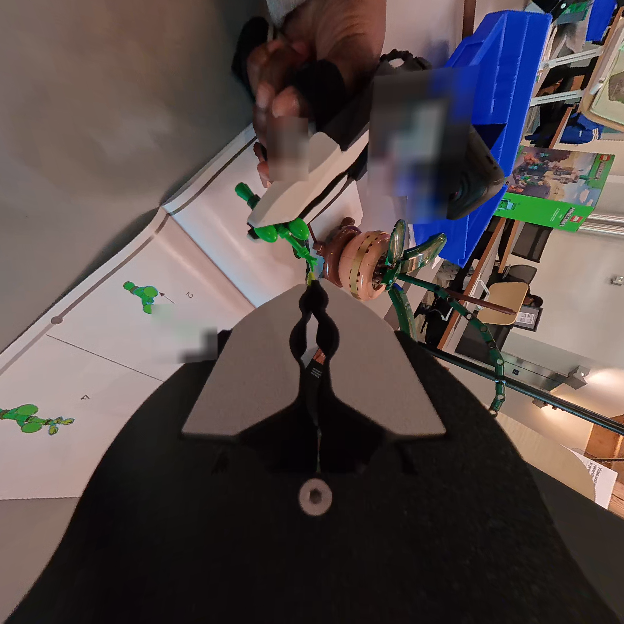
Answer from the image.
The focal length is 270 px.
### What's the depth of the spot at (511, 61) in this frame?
0.383 m

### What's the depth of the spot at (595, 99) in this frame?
0.663 m

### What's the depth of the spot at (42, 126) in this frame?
0.129 m

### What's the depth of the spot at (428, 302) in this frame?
2.657 m

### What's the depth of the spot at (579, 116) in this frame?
2.748 m

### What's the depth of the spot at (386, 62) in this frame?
0.133 m

